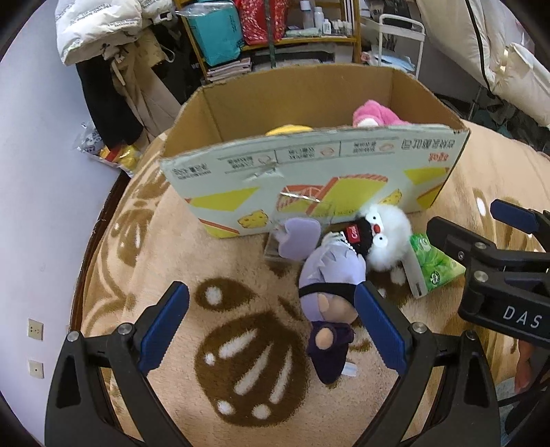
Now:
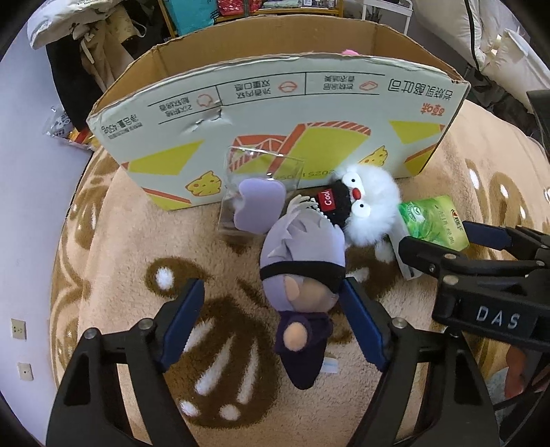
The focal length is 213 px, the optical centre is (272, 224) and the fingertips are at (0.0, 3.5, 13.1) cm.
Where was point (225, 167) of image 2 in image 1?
[273, 208]
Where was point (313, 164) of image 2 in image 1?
[342, 205]
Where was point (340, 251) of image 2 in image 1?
[362, 275]
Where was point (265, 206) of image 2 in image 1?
[305, 239]
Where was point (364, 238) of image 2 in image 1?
[382, 265]
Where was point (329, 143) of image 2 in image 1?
[356, 189]
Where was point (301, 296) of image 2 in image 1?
[330, 309]
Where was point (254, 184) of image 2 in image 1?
[298, 223]
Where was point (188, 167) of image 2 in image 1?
[243, 206]
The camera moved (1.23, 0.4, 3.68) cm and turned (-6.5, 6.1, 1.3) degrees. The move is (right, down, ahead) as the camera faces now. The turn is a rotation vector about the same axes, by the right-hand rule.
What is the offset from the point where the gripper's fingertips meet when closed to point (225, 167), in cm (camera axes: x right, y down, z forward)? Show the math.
In image 1: (273, 208)
Lens distortion: too large to triangulate
Depth ≈ 13.1 cm
Right of the camera ≈ -3.0 cm
Down from the camera ≈ -3.7 cm
Offset = (right, down, depth) − fingertips = (-3.0, -3.7, 13.1) − (0.0, 3.5, 13.1) = (-3.0, -7.2, 0.0) cm
Between the fingers? no
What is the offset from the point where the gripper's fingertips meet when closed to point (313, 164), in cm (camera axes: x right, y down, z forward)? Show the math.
In image 1: (342, 205)
Lens distortion: too large to triangulate
Depth ≈ 13.9 cm
Right of the camera ≈ 2.8 cm
Down from the camera ≈ -4.1 cm
Offset = (right, down, depth) − fingertips = (2.8, -4.1, 13.9) − (0.0, 3.5, 13.1) = (2.8, -7.6, 0.8) cm
Between the fingers? no
